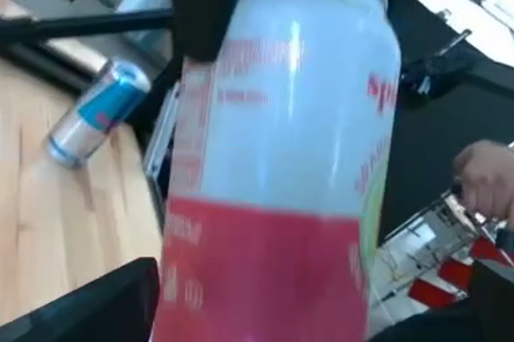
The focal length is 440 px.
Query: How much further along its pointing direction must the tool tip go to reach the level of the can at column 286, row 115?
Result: 1.1 centimeters.
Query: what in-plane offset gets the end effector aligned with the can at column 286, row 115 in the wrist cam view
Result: Left 0.8 centimeters; up 3.9 centimeters.
